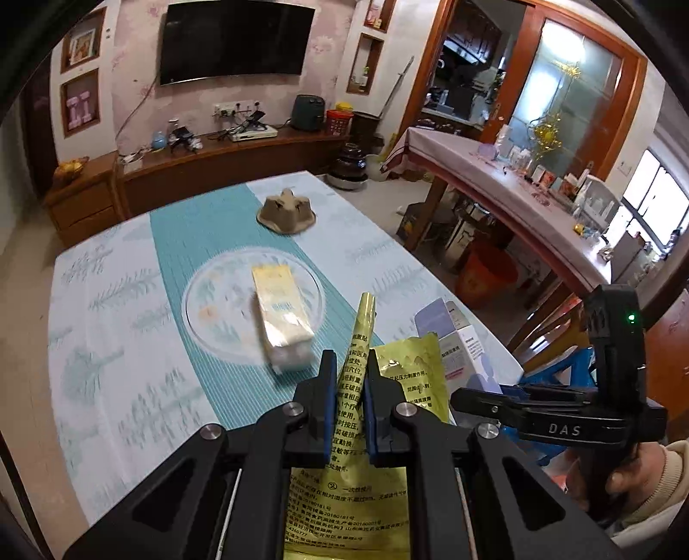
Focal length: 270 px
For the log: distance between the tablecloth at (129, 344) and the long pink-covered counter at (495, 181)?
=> Approx. 117.3 centimeters.
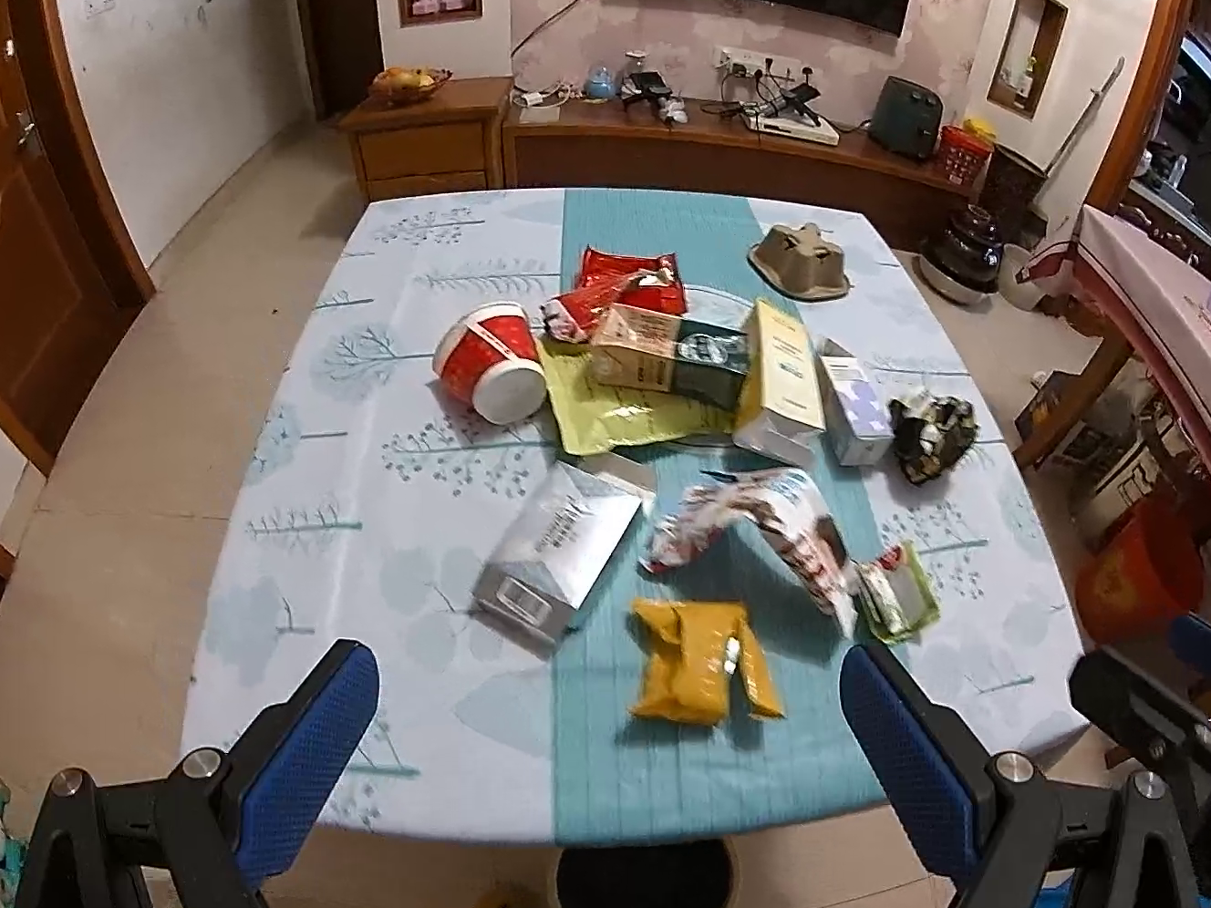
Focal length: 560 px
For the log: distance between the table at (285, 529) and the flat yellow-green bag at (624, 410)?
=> Approx. 24.8 centimeters.
